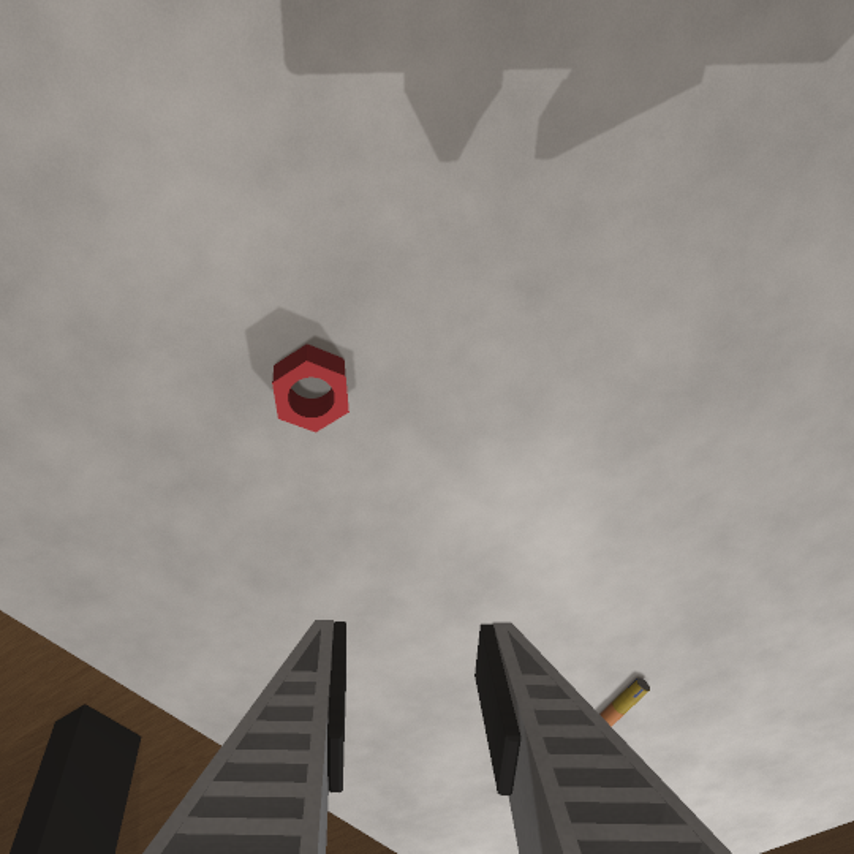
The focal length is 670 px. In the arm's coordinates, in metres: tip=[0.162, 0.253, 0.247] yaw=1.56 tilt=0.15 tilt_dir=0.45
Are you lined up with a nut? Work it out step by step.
Nut: pixel (304, 407)
Where the gripper would land: (355, 279)
Error right in the picture ≈ -0.024 m
Error up in the picture ≈ -0.058 m
Picture right, in the arm's axes = (cos(yaw), sin(yaw)) = (cos(1.56), sin(1.56)) = (0.011, 1.000)
Picture up, in the arm's axes = (-sin(yaw), cos(yaw)) = (-1.000, 0.011)
Move = error right * picture right + error up * picture up = -0.024 * (0.011, 1.000) + (-0.058) * (-1.000, 0.011) = (0.058, -0.025) m
New position = tip + move = (0.162, 0.253) + (0.058, -0.025) = (0.220, 0.228) m
Distance to move = sqrt(0.058^2 + (-0.025)^2) = 0.063 m
Lined up (within 0.02 m)? 0.063 >= 0.02, so no
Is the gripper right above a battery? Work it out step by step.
Battery: pixel (625, 701)
Where the gripper would land: (355, 279)
Error right in the picture ≈ 0.181 m
Error up in the picture ≈ -0.296 m
Picture right, in the arm's axes = (cos(yaw), sin(yaw)) = (cos(1.56), sin(1.56)) = (0.011, 1.000)
Picture up, in the arm's axes = (-sin(yaw), cos(yaw)) = (-1.000, 0.011)
Move = error right * picture right + error up * picture up = 0.181 * (0.011, 1.000) + (-0.296) * (-1.000, 0.011) = (0.298, 0.178) m
New position = tip + move = (0.162, 0.253) + (0.298, 0.178) = (0.460, 0.431) m
Distance to move = sqrt(0.298^2 + 0.178^2) = 0.347 m
Lined up (within 0.02 m)? 0.347 >= 0.02, so no
